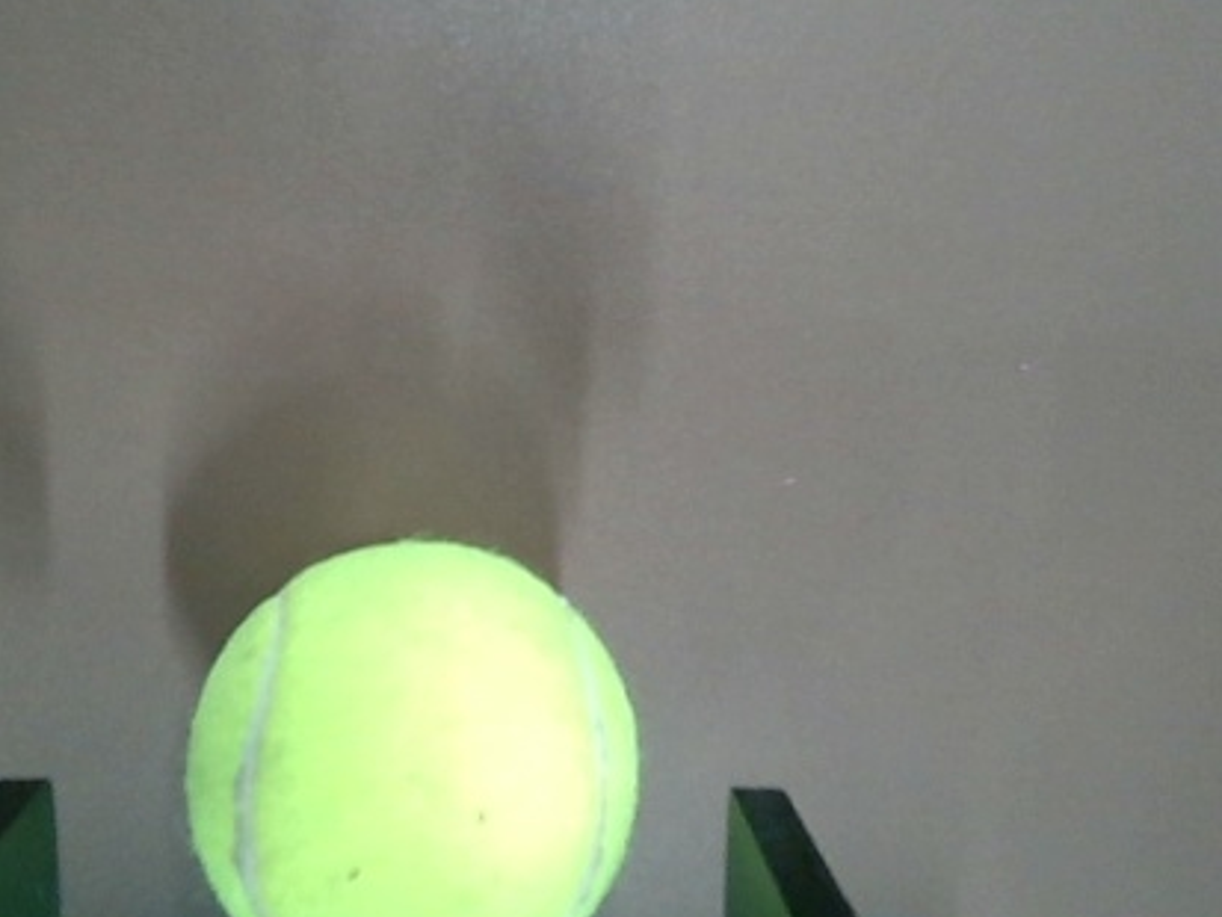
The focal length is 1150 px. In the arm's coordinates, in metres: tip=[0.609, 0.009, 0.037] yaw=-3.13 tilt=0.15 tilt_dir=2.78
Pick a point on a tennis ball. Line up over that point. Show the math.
Tennis ball: pixel (415, 726)
Spot straight below the gripper: (402, 814)
Gap right in the picture ~ 0.001 m
Gap up in the picture ~ 0.022 m
Picture right, in the arm's axes = (cos(yaw), sin(yaw)) = (cos(-3.13), sin(-3.13)) = (-1.000, -0.012)
Picture up, in the arm's axes = (-sin(yaw), cos(yaw)) = (0.012, -1.000)
Move = gap right * picture right + gap up * picture up = 0.001 * (-1.000, -0.012) + 0.022 * (0.012, -1.000) = (-0.001, -0.022) m
Goal = tip + move = (0.609, 0.009) + (-0.001, -0.022) = (0.608, -0.013) m
Length of the move = sqrt((-0.001)**2 + (-0.022)**2) = 0.022 m
Lined up already (within 0.02 m)? 0.022 >= 0.02, so no
